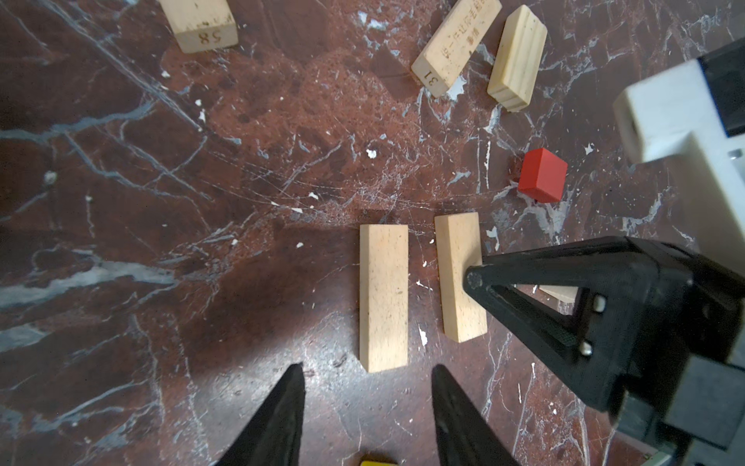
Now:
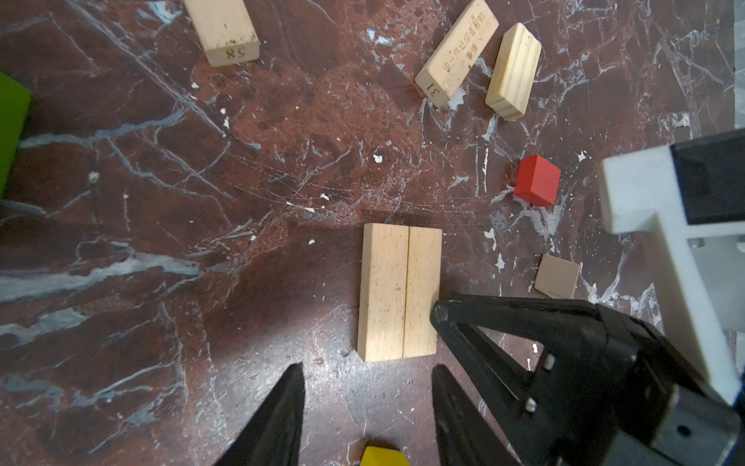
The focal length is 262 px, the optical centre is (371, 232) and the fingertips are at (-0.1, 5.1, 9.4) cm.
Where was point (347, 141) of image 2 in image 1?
[337, 135]
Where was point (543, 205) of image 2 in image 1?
[548, 201]
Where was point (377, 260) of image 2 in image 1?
[375, 264]
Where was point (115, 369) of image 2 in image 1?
[80, 389]
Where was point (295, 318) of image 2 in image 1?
[282, 327]
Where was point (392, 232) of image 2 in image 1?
[391, 233]
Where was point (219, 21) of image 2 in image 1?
[189, 1]
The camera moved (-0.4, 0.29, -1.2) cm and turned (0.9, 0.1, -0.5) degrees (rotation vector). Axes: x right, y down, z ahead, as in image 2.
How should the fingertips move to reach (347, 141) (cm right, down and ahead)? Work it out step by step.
Same point in image 1: (337, 135)
Lens distortion: small
Corrected for the turn = (337, 135) rotated by (-0.9, -0.1, 0.5) degrees = (338, 139)
Shift in x = 338 - 347 = -9 px, too small to triangulate
Estimated depth ≈ 16.0 cm
Right of the camera ≈ -1.4 cm
Down from the camera ≈ -5.2 cm
Offset = (right, down, depth) - fingertips = (-1.4, -5.2, 16.0) - (-0.1, 5.1, 9.4) = (-1.3, -10.3, 6.6) cm
Between the fingers? no
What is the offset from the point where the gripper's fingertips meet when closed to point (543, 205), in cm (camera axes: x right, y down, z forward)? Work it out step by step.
Same point in image 1: (548, 201)
Lens distortion: small
Corrected for the turn = (548, 201) rotated by (-0.9, -0.1, 0.5) degrees = (547, 207)
Shift in x = 547 - 543 = 4 px, too small to triangulate
Estimated depth ≈ 22.1 cm
Right of the camera ≈ 14.5 cm
Down from the camera ≈ -2.1 cm
Offset = (right, down, depth) - fingertips = (14.5, -2.1, 22.1) - (-0.1, 5.1, 9.4) = (14.6, -7.2, 12.7) cm
Between the fingers? no
